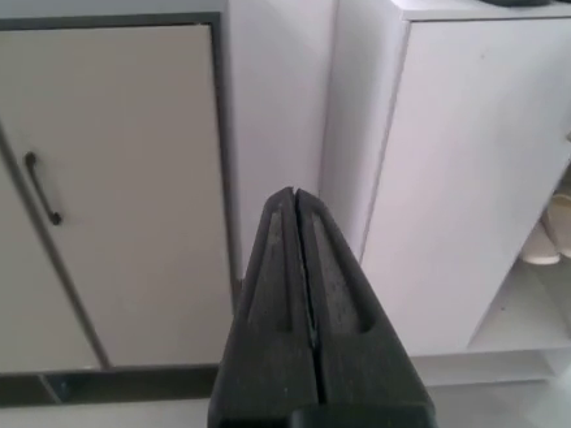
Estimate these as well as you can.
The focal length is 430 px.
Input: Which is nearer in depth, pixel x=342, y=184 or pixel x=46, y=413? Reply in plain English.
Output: Pixel x=342, y=184 is closest.
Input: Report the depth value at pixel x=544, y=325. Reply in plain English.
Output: Roughly 26.3 in.
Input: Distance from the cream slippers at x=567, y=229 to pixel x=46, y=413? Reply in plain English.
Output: Roughly 31.9 in.
